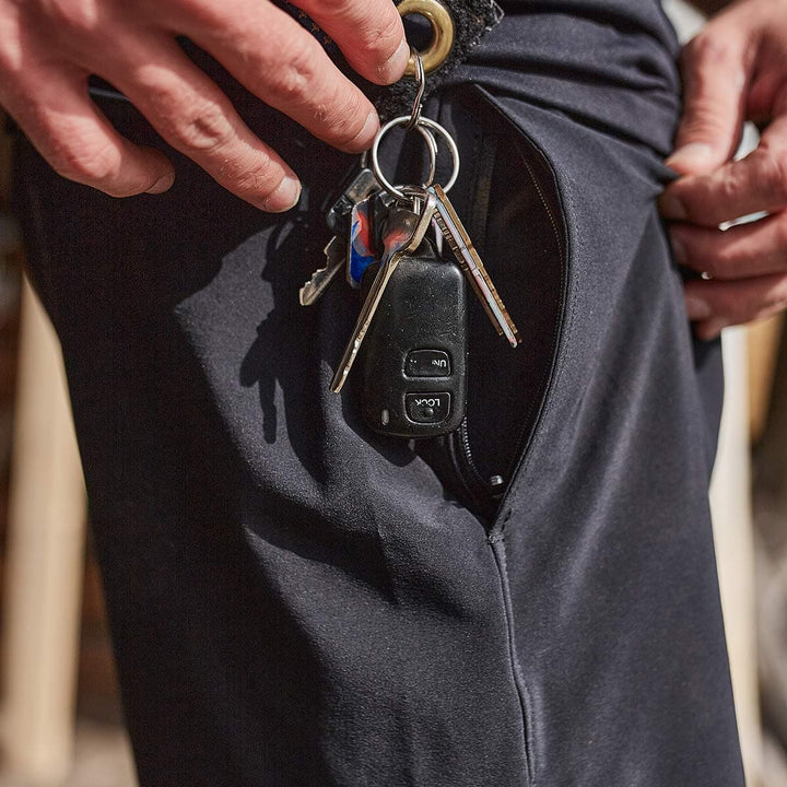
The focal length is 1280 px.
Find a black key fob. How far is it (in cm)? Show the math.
Location: (417, 348)
Edges: (408, 435), (425, 241)
Span in the image = sqrt((425 - 408)^2 + (435 - 241)^2) = 195 px
True span: about 6.6 cm
Depth = focal length * true span / span in the image = 1280 * 6.6 / 195 = 43.3 cm
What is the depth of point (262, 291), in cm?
44.2
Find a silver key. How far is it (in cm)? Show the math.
Location: (394, 251)
Edges: (332, 389), (426, 192)
Span in the image = sqrt((426 - 332)^2 + (389 - 192)^2) = 218 px
True span: about 7.2 cm
Depth = focal length * true span / span in the image = 1280 * 7.2 / 218 = 42.3 cm
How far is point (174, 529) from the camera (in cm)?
46.3
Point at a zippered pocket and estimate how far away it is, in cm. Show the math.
Location: (525, 289)
Edges: (489, 518), (492, 98)
Span in the image = sqrt((492 - 489)^2 + (518 - 98)^2) = 420 px
True span: about 14.7 cm
Depth = focal length * true span / span in the image = 1280 * 14.7 / 420 = 44.8 cm
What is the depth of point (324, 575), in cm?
43.9
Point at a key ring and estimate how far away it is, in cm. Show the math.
Location: (433, 155)
Edges: (372, 161), (456, 145)
Span in the image = sqrt((456 - 372)^2 + (161 - 145)^2) = 86 px
True span: about 2.9 cm
Depth = focal length * true span / span in the image = 1280 * 2.9 / 86 = 43.2 cm
